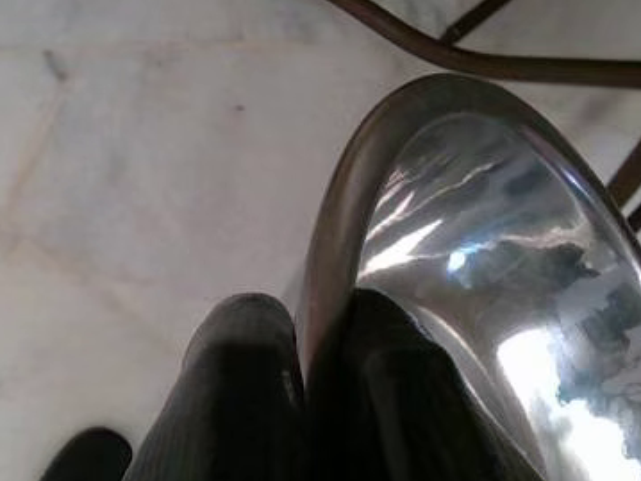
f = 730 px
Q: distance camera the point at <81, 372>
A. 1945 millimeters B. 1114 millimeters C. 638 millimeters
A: C.
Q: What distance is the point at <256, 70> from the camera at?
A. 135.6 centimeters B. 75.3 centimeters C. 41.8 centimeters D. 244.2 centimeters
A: B.
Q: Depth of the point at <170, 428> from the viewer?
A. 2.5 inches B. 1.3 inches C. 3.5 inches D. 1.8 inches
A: A.
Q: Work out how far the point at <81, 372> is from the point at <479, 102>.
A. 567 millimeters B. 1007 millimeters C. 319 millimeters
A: A.
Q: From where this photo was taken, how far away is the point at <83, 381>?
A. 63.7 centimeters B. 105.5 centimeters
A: A.
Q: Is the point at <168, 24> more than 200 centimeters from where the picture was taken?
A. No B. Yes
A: A.
